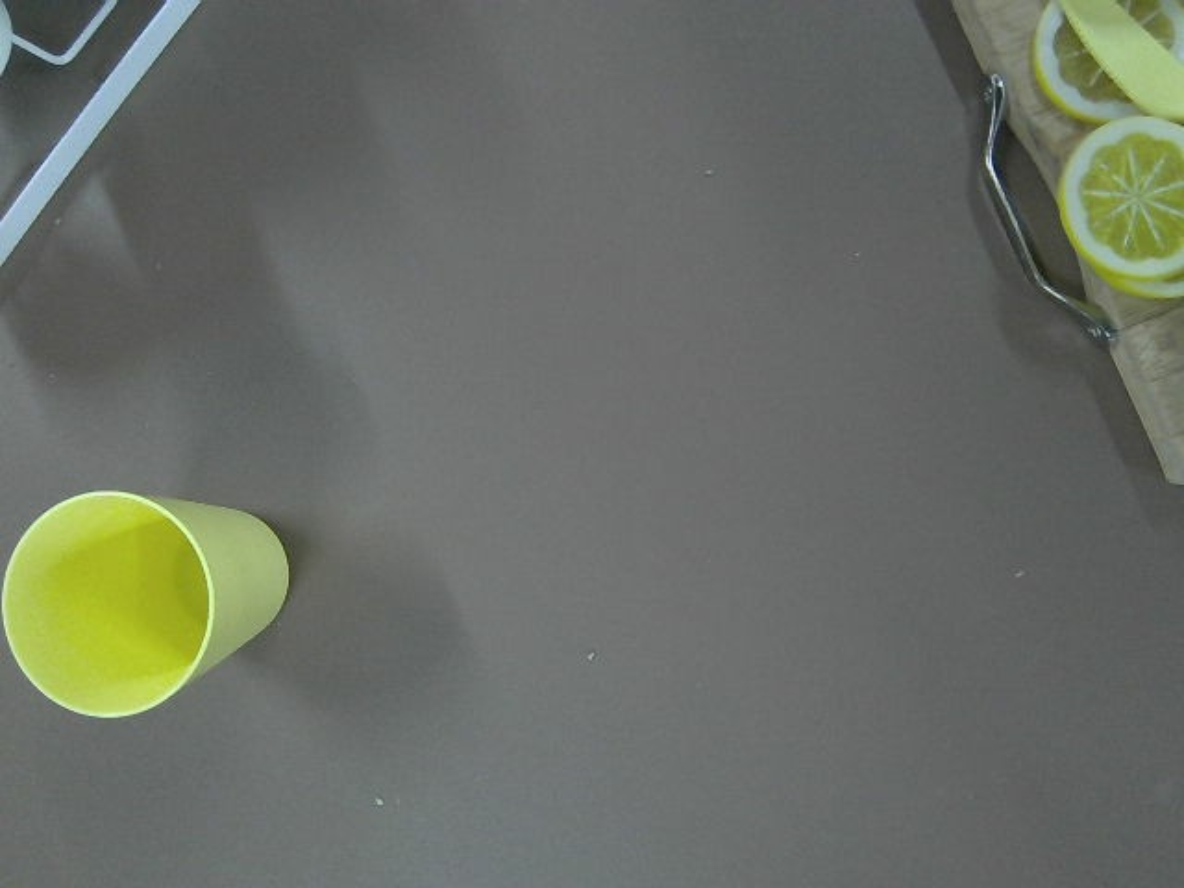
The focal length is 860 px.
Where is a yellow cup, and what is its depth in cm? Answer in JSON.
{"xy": [134, 592], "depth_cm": 35.0}
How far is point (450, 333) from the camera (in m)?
0.365
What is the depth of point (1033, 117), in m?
0.331
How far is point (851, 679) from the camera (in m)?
0.347
